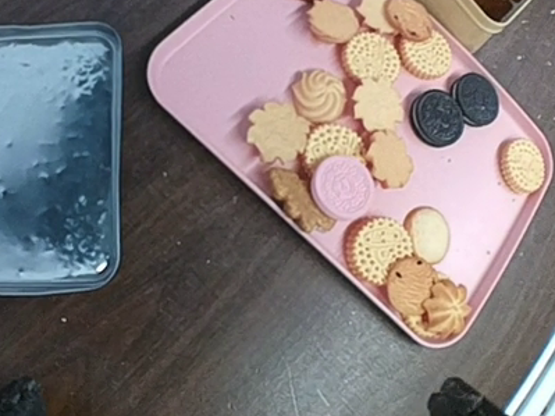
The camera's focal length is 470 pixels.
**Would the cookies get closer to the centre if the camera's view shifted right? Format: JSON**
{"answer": "yes"}

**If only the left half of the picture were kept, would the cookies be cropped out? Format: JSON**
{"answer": "yes"}

